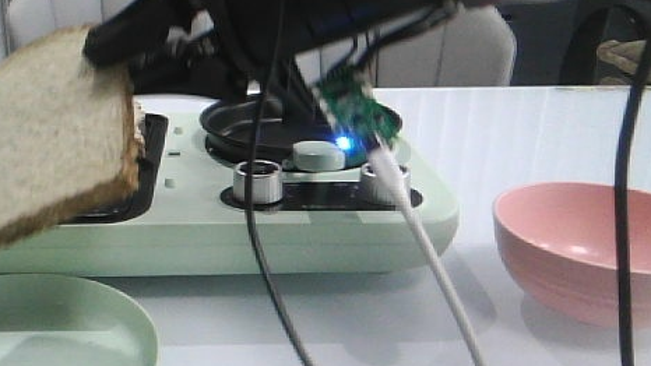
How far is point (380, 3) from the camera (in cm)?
28.9
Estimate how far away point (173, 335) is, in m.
0.423
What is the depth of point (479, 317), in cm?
43.7
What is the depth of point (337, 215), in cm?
43.4
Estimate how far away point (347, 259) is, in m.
0.432
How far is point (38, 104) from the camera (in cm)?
37.7
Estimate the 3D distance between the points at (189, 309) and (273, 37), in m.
0.202
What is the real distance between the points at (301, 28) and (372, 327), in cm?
20.2
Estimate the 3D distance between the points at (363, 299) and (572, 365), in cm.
12.9
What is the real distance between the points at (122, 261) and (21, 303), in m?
0.070
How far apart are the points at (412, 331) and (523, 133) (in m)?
0.467
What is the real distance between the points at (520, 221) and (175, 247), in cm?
24.3
